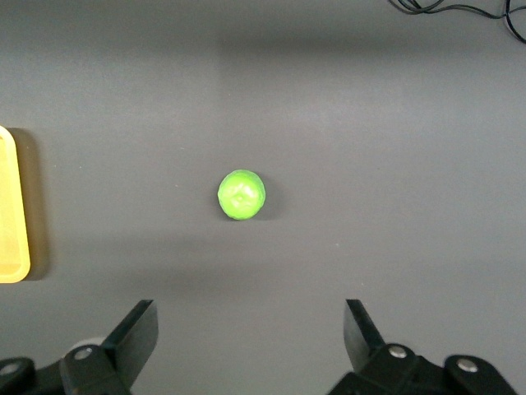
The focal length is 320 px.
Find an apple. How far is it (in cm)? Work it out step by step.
Pixel: (240, 195)
Opposite edges: (224, 212), (259, 177)
Span in pixels = sqrt((259 - 224)^2 + (212 - 177)^2) = 49 px
Actual span: about 7.3 cm
Distance = focal length * actual span / span in pixels = 320 * 7.3 / 49 = 47.7 cm
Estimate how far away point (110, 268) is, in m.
0.553
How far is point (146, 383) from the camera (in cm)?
58.1
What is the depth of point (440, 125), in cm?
51.7
